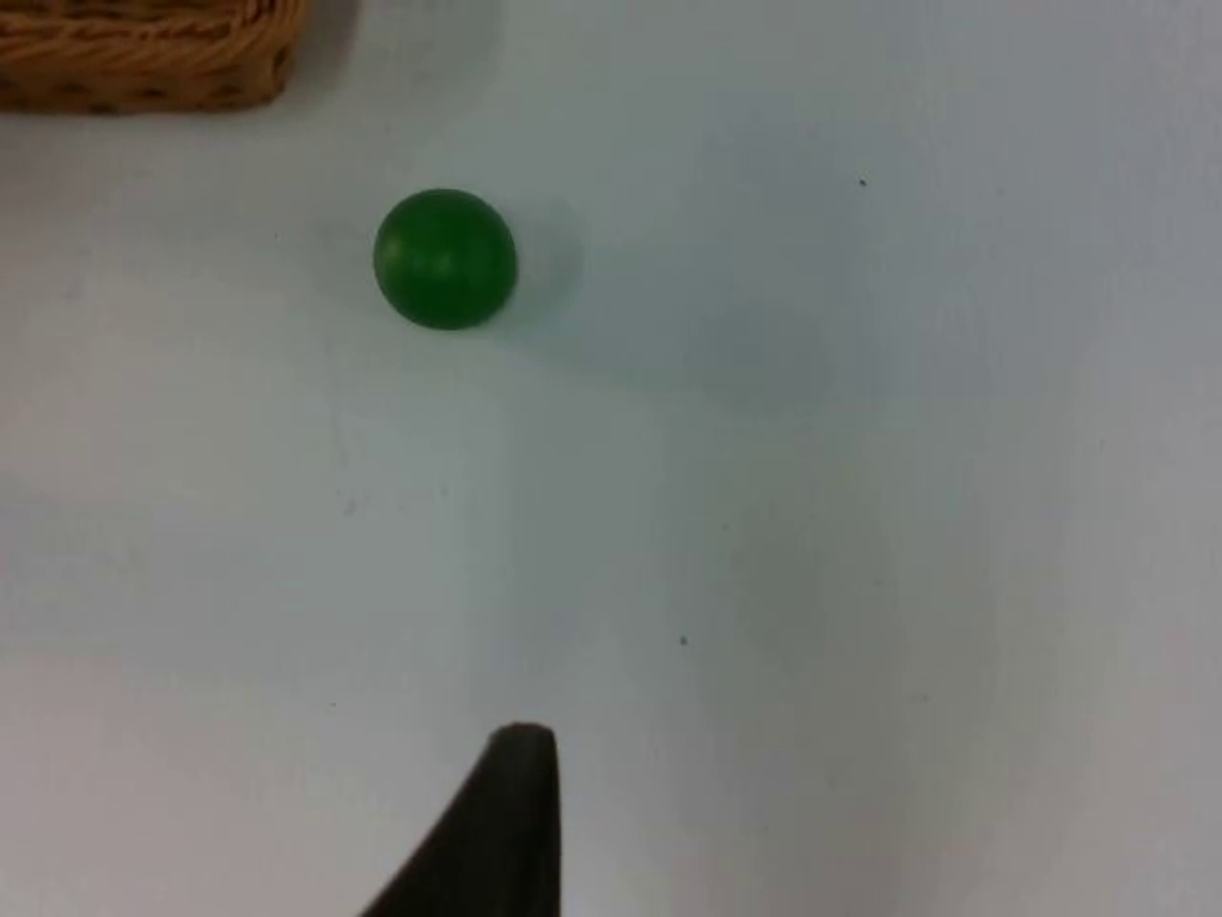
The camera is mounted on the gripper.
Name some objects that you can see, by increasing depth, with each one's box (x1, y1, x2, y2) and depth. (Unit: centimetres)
1. brown wicker basket: [0, 0, 309, 113]; 34.5 cm
2. green ball: [374, 189, 517, 331]; 35.6 cm

